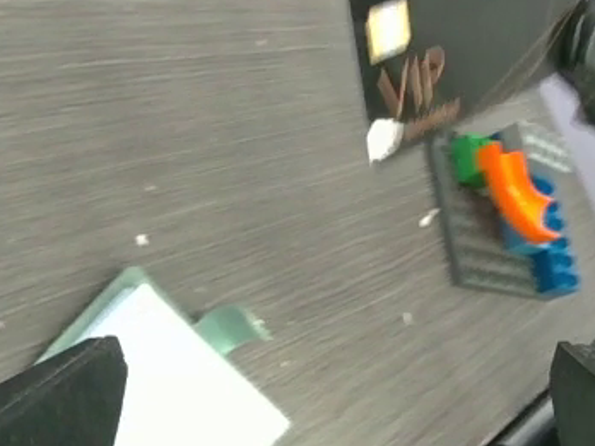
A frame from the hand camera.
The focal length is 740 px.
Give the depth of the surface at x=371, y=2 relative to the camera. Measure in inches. The surface at x=371, y=2 appears at a camera distance of 5.7 in.
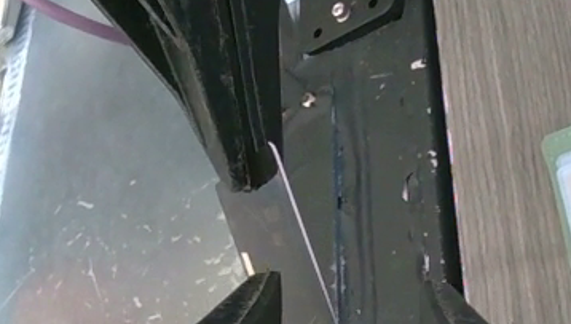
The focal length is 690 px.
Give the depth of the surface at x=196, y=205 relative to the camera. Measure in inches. The surface at x=196, y=205 appears at a camera distance of 17.4 in.
